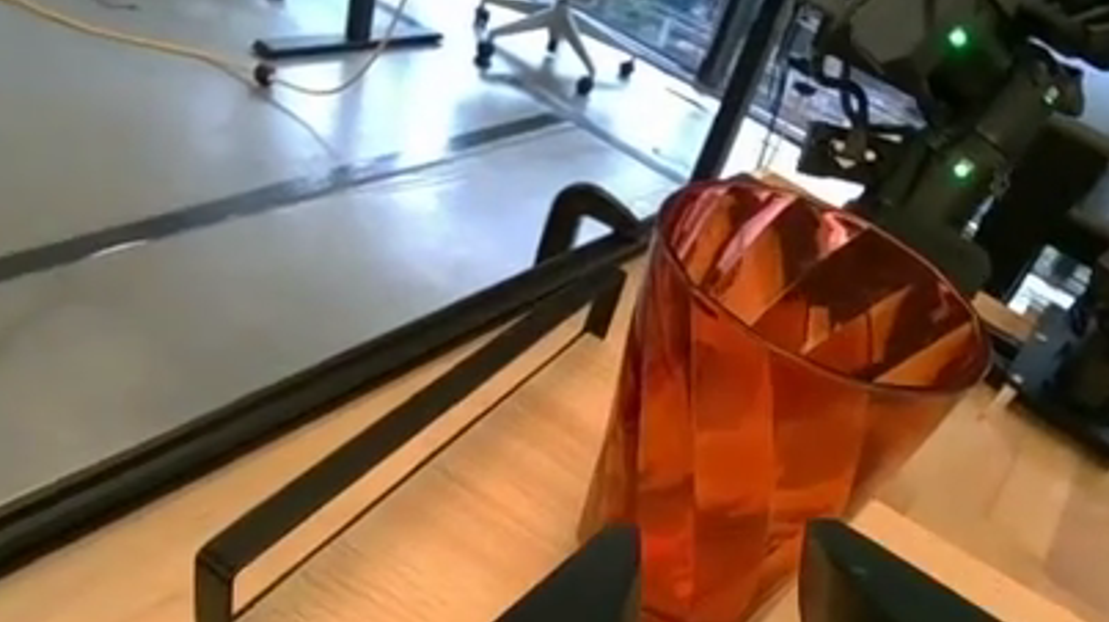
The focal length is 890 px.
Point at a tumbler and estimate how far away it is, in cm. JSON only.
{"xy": [774, 447], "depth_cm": 21.0}
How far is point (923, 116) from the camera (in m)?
0.503
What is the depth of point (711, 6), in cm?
282.0
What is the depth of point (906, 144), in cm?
50.1
